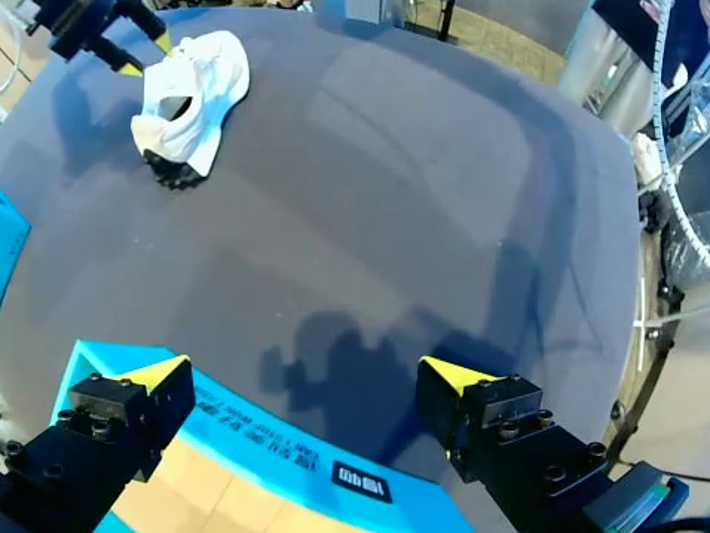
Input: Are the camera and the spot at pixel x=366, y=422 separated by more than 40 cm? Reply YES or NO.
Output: NO
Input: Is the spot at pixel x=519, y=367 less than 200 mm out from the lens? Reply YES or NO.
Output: NO
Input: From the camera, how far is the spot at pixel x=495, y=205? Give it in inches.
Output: roughly 14.7 in
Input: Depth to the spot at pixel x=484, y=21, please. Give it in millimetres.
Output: roughly 1591 mm
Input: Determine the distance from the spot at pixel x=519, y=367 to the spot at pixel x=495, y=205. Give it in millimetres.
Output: roughly 201 mm
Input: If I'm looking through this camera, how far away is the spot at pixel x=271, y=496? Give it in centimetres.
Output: roughly 27.4 cm
